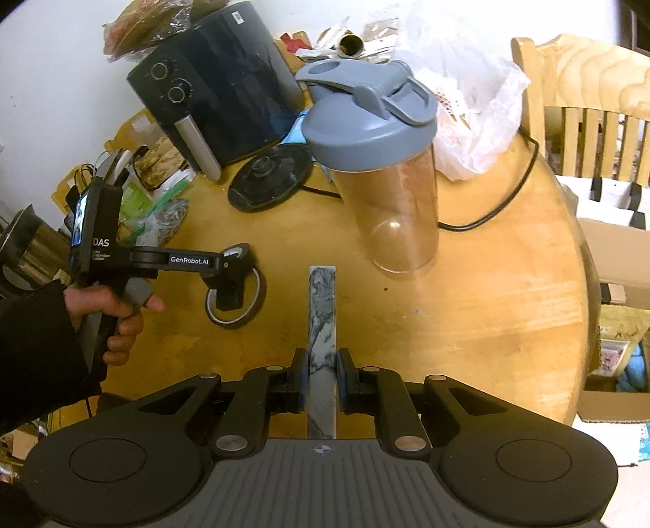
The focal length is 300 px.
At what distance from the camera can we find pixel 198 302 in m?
0.39

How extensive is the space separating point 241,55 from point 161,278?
0.40 meters

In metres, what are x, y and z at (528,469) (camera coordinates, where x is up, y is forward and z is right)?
(-0.036, 0.040, 0.040)

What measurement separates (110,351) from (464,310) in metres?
0.34

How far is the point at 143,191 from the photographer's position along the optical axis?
0.57m

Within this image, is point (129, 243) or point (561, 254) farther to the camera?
point (129, 243)

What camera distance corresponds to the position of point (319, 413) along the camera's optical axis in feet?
0.41

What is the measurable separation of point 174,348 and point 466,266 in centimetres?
36.9

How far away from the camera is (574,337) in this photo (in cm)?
20.3

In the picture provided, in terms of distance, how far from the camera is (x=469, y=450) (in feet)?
0.16

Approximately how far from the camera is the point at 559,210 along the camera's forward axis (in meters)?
0.27

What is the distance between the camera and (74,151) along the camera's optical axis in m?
0.89

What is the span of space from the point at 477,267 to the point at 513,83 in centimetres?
22.3

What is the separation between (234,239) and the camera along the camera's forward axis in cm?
43.1

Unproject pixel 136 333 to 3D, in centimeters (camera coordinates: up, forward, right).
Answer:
(-4.9, 25.6, -18.1)

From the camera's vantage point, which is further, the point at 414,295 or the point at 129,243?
the point at 129,243

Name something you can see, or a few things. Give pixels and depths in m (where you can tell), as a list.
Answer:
- thin ring (259, 301)
- shaker bottle (386, 171): 0.177 m
- marbled strip (323, 309): 0.156 m

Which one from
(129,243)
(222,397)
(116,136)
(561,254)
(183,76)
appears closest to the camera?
(222,397)
